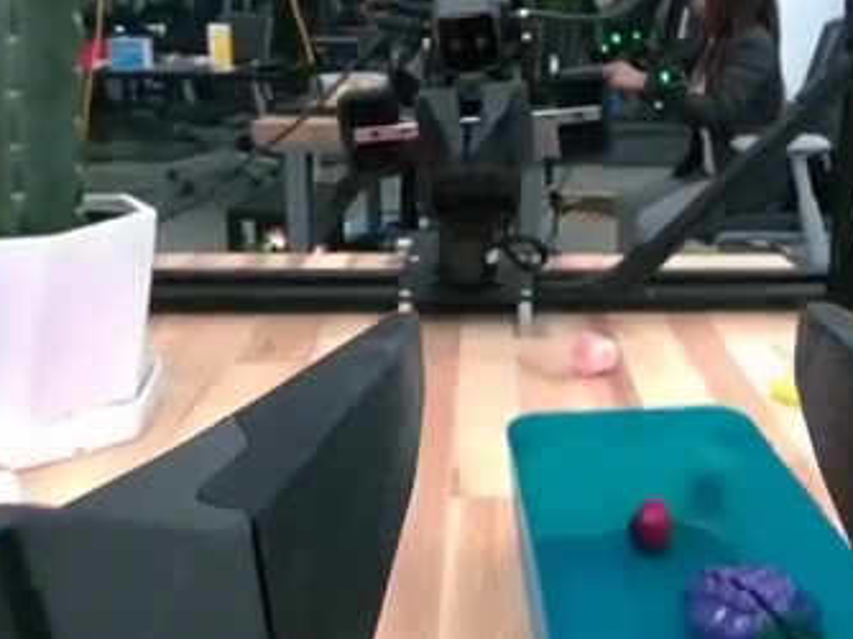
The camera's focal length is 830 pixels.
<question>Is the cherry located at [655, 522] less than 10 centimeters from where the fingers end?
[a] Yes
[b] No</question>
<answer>[b] No</answer>
